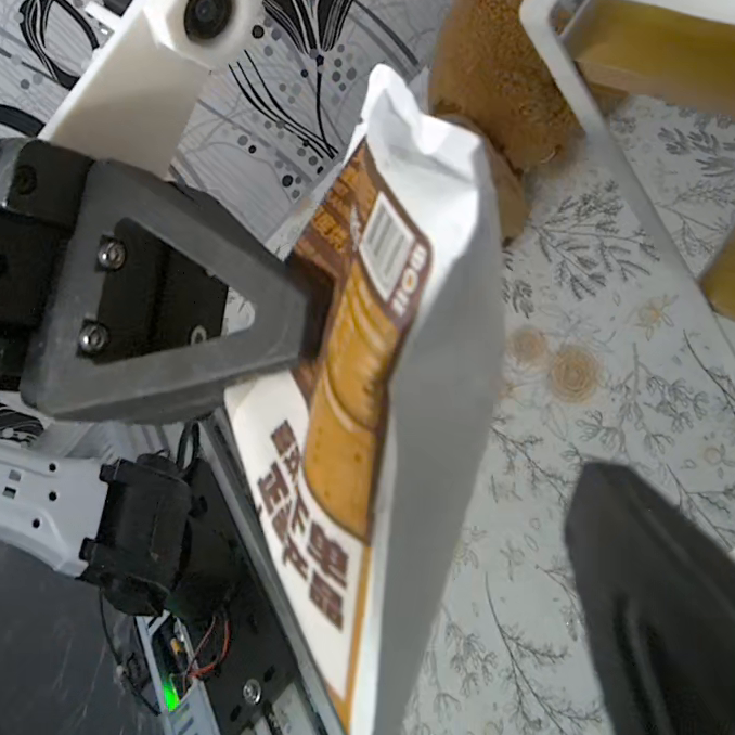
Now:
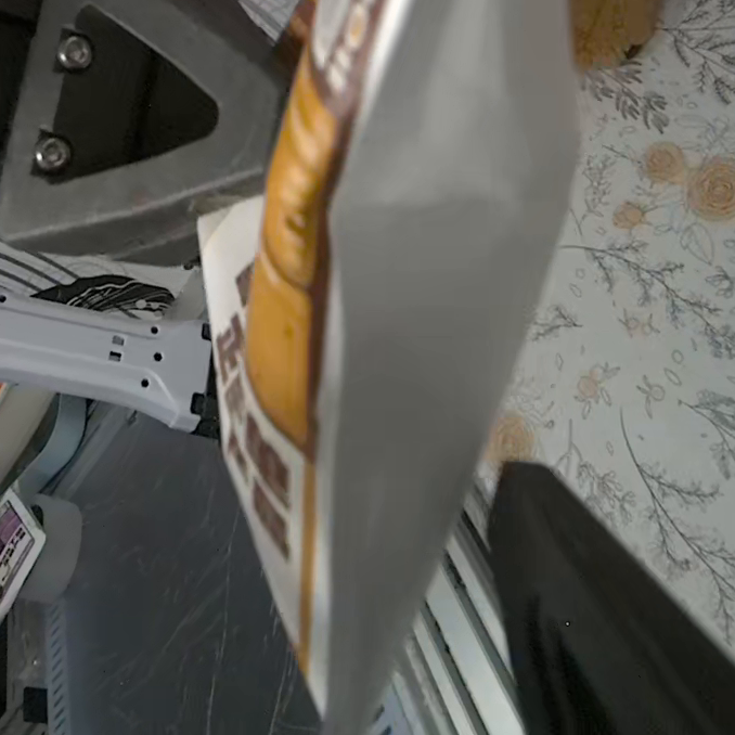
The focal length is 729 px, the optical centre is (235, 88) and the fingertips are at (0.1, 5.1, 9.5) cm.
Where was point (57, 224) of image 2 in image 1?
[104, 399]
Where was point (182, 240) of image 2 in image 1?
[205, 404]
